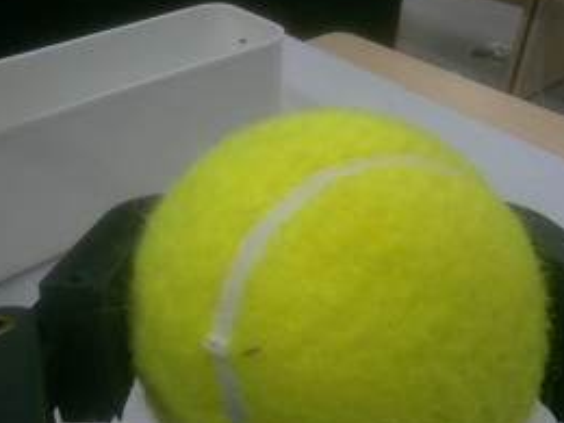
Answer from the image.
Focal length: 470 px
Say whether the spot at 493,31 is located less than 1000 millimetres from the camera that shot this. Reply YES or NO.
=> NO
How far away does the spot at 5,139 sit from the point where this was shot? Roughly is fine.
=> Somewhere near 230 millimetres.
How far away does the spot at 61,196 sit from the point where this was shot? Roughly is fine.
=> The depth is 267 millimetres.
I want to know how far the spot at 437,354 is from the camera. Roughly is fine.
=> Somewhere near 58 millimetres.
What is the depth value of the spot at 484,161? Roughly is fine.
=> I'd estimate 359 millimetres.
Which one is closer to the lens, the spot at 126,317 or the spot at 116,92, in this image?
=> The spot at 126,317 is the nearer one.
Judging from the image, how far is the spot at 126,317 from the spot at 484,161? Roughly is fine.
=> I get 343 millimetres.
